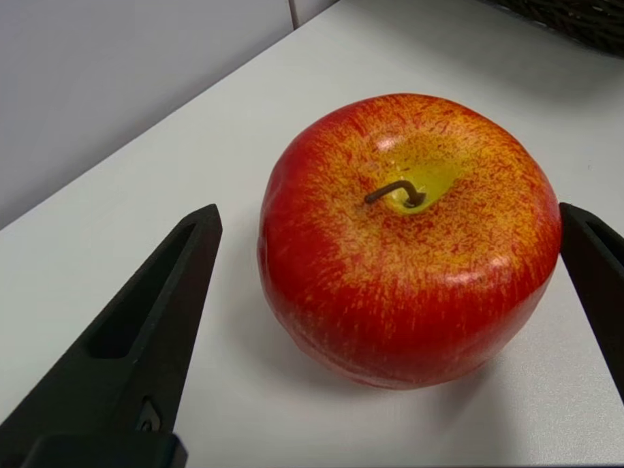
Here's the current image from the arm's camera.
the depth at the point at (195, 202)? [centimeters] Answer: 20.5 cm
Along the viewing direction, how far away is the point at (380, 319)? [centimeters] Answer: 9.2 cm
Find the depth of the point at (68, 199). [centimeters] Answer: 21.7 cm
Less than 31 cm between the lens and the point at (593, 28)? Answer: yes
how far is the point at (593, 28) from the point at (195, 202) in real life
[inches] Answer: 8.3 in
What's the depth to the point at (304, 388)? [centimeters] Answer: 15.5 cm
